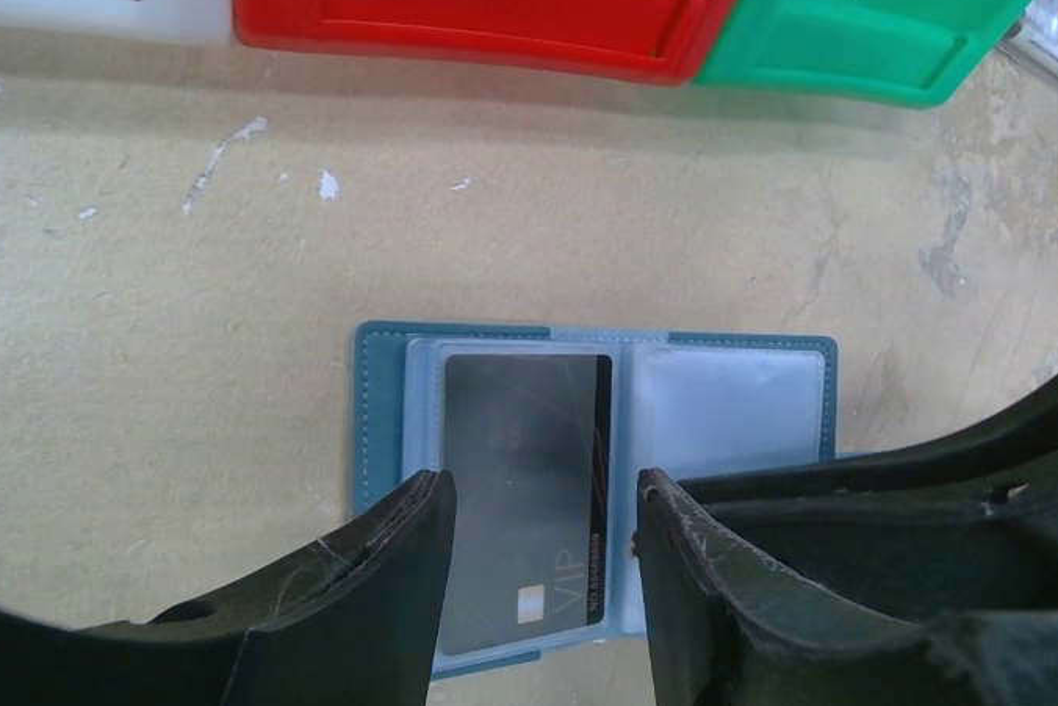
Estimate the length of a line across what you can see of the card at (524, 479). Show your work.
Physical size ≈ 8.6 cm
Edge pixels: (522, 640), (527, 356)
Size in the image = √((527 − 522)² + (640 − 356)²) = 284 px
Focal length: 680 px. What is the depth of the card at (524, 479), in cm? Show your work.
Distance from the camera = focal length × physical size ÷ size in the image = 680 × 8.6 ÷ 284 = 20.6 cm
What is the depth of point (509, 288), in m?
0.203
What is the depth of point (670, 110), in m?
0.229
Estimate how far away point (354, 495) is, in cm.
18.3
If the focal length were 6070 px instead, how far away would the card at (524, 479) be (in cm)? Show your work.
Distance from the camera = focal length × physical size ÷ size in the image = 6070 × 8.6 ÷ 284 = 183.8 cm
